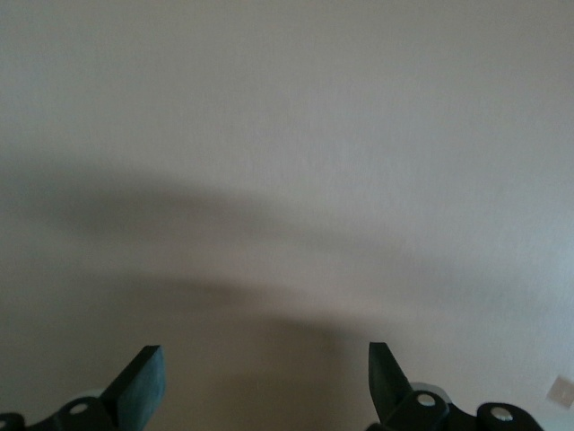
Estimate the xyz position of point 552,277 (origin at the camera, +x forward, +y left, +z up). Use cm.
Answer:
(29.0, -22.2, -4.9)

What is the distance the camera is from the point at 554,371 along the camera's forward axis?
303mm

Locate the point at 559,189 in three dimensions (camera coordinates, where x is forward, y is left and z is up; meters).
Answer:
(0.281, -0.220, 0.025)

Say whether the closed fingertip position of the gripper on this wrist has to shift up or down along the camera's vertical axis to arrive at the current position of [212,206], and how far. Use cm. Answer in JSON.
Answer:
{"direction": "up", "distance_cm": 7.1}

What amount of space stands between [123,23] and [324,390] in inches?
11.43

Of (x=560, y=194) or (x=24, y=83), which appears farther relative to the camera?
(x=560, y=194)

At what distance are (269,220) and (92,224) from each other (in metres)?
0.116

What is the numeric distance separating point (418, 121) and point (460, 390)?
0.223 meters

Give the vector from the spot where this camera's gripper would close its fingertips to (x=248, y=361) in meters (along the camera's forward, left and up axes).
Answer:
(0.091, 0.020, -0.042)

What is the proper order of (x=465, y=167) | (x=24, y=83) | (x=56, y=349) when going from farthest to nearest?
1. (x=465, y=167)
2. (x=56, y=349)
3. (x=24, y=83)

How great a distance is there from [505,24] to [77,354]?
38.6cm

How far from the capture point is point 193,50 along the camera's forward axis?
22.3cm

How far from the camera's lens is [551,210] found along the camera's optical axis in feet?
0.926

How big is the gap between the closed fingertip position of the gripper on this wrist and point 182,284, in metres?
0.101

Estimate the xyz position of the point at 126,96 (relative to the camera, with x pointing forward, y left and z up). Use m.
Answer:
(0.220, 0.104, 0.078)

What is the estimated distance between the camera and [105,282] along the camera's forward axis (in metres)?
0.231

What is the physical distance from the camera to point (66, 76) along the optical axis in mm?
213

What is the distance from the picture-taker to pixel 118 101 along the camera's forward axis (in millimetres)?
219

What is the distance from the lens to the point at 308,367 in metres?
0.264

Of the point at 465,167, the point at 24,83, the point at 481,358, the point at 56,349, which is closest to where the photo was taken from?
the point at 24,83

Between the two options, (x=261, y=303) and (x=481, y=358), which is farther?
(x=481, y=358)

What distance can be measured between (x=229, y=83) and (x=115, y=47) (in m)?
0.073

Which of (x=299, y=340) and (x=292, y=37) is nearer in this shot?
(x=292, y=37)

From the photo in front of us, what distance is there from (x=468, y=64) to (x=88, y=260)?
30.2 cm

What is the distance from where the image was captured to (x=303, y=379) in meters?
0.264

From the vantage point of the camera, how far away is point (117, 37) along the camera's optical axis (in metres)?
0.215

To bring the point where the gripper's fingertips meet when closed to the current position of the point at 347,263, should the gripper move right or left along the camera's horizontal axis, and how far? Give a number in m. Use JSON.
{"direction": "right", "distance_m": 0.053}
